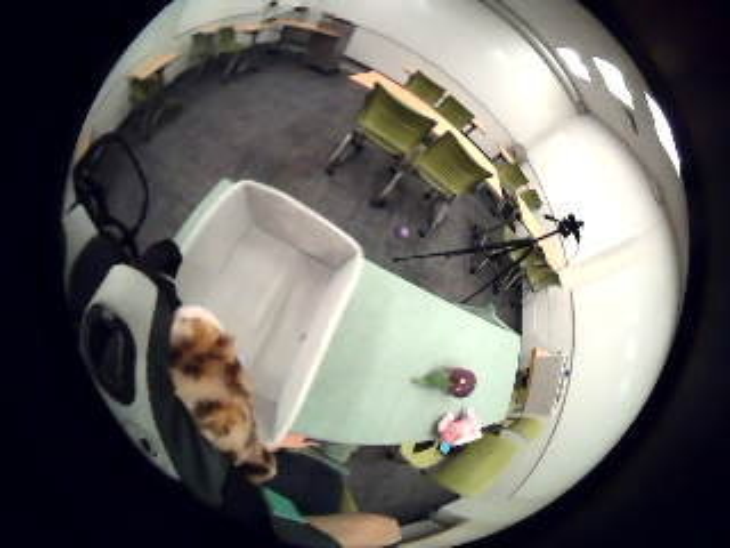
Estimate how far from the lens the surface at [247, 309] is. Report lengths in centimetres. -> 30.1
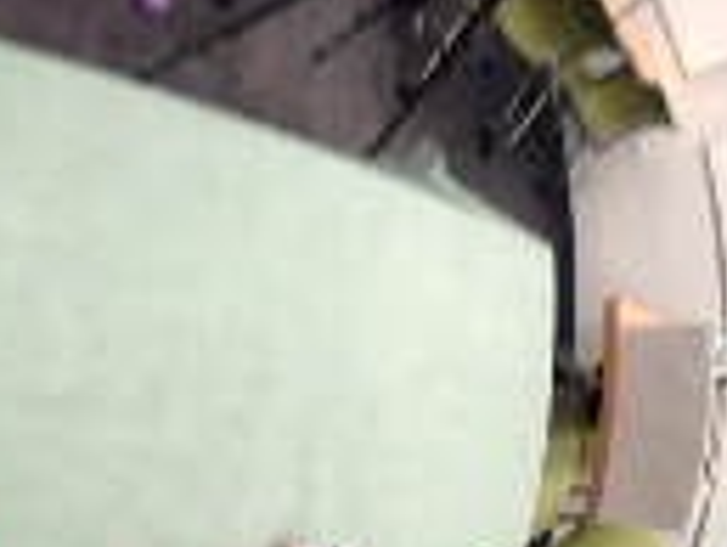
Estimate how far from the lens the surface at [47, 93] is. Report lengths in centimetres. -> 20.7
